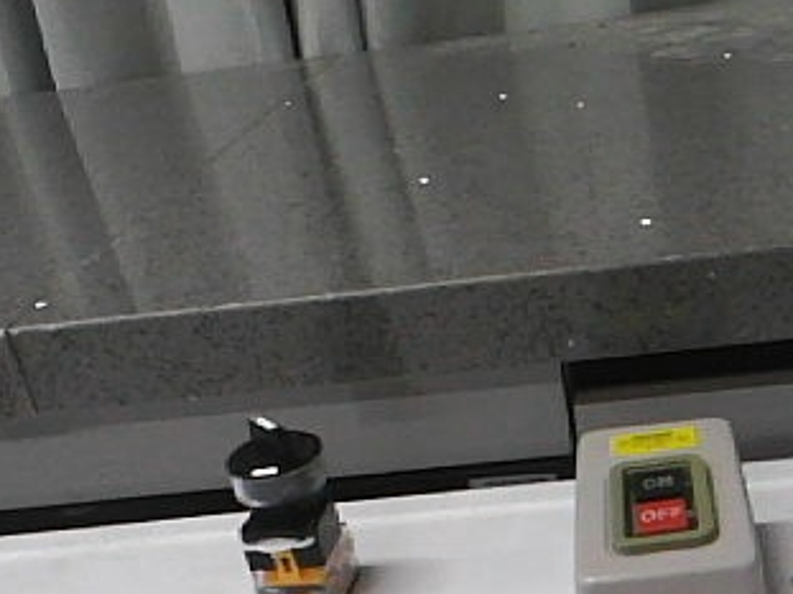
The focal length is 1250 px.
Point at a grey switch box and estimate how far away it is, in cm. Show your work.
Pixel: (671, 564)
Opposite edges: (574, 565), (765, 555)
Span in pixels = sqrt((765 - 574)^2 + (565 - 555)^2) = 191 px
Real span ≈ 5.8 cm
Distance = focal length * real span / span in pixels = 1250 * 5.8 / 191 = 38.0 cm
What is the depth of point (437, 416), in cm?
53.1
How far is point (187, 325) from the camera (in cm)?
50.5
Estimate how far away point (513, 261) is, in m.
0.506
